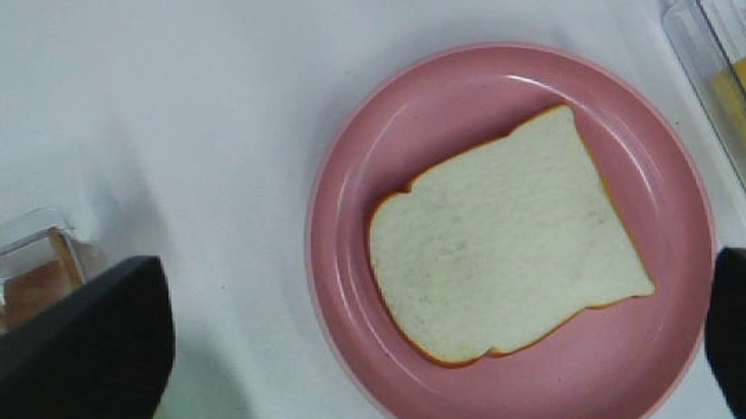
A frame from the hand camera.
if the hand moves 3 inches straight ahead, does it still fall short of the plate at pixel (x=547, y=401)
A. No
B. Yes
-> B.
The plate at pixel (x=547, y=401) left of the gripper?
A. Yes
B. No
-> B.
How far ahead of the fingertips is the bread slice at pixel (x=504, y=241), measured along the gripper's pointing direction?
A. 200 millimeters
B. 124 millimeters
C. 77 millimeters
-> A.
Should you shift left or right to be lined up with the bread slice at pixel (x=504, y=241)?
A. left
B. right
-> B.
